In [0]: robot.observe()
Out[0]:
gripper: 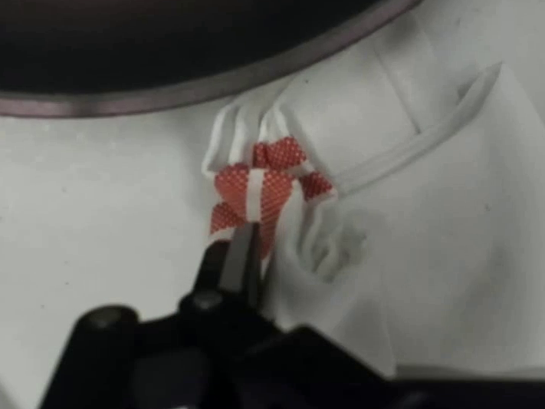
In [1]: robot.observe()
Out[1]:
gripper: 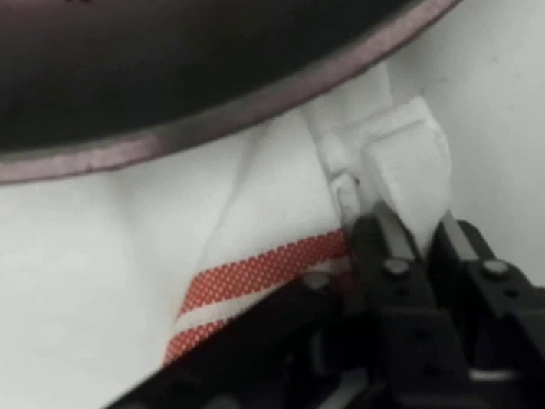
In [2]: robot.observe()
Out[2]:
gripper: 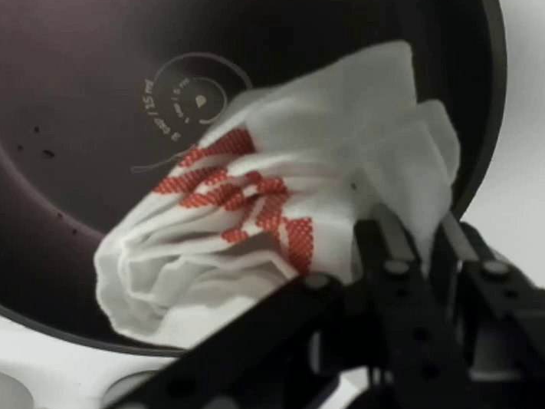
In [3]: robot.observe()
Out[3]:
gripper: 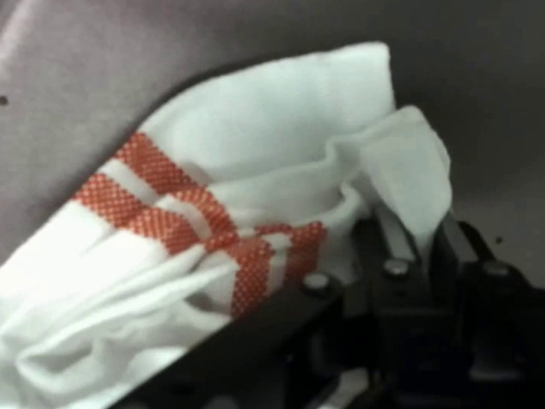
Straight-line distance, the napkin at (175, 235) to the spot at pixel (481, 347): 3.4 inches.
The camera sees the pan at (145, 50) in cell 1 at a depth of 5.8 inches.
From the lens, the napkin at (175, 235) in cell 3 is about 6.4 inches away.
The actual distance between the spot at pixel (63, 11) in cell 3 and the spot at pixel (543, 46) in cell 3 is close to 5.2 inches.
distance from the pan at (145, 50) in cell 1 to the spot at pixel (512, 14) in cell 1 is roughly 4.4 inches
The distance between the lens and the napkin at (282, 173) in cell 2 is 6.6 inches.
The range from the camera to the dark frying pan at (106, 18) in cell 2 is 11.3 inches.
